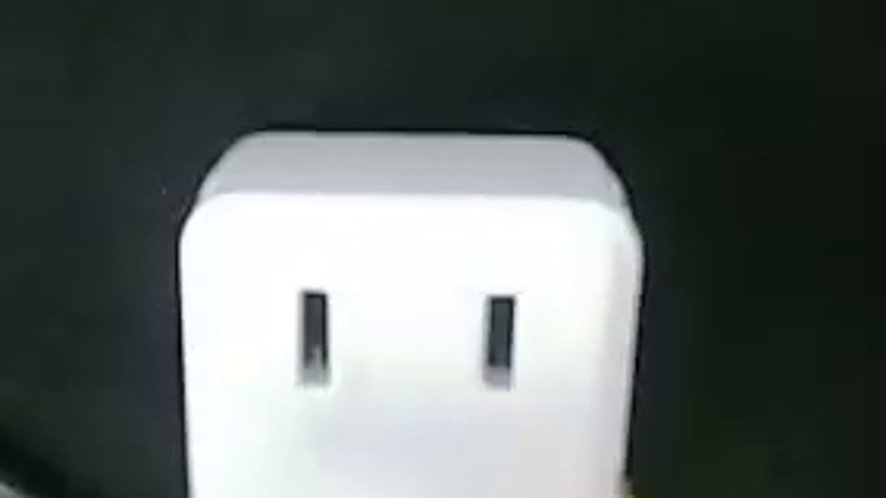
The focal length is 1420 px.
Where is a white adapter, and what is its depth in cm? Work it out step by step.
Pixel: (405, 305)
Opposite edges: (192, 490), (618, 490)
Size in the image = 618 - 192 = 426 px
Physical size ~ 3.1 cm
Distance = focal length * physical size / size in the image = 1420 * 3.1 / 426 = 10.3 cm
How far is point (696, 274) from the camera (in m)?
0.116
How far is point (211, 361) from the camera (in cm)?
10.1
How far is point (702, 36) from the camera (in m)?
0.108
